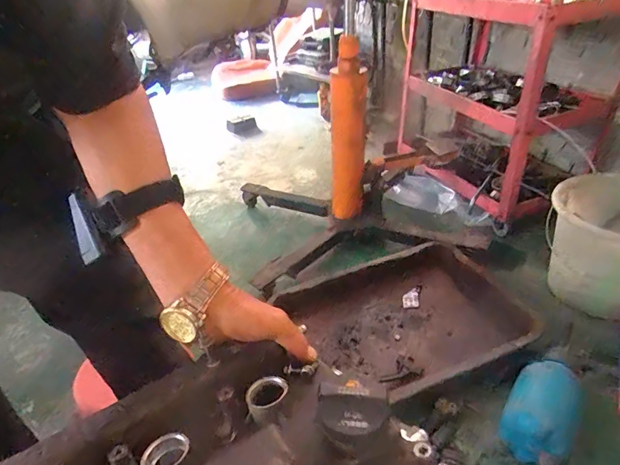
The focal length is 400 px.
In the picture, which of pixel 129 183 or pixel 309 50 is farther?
pixel 309 50

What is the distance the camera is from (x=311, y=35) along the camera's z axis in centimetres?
254.4

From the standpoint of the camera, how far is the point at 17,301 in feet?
4.096

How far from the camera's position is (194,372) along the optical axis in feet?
1.154

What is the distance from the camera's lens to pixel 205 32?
1.611 metres

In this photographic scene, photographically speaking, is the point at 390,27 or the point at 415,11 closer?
the point at 415,11

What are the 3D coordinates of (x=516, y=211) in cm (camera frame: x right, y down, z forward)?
(69.6, -7.1, 136.1)

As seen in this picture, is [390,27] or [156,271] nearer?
[156,271]

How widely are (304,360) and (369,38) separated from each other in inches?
83.28

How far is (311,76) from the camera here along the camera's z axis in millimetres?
2500

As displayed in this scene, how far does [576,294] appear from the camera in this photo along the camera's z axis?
43.34 inches

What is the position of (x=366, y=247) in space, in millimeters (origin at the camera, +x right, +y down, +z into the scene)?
(197, 53, 1408)

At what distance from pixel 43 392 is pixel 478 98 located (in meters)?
1.683

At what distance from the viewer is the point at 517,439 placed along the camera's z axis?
0.828 meters

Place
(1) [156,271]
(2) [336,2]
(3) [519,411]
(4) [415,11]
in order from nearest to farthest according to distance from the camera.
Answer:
1. (1) [156,271]
2. (3) [519,411]
3. (4) [415,11]
4. (2) [336,2]

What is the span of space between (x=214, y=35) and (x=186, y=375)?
1569 mm

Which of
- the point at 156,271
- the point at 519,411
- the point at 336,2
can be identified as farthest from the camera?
the point at 336,2

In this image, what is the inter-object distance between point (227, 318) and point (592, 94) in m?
1.355

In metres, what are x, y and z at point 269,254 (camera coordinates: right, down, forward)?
(-0.152, 0.085, 1.525)

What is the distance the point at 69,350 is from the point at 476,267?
1.293 metres

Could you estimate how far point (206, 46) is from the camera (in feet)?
5.371

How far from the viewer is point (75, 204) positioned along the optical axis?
377mm

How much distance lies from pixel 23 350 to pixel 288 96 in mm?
2101
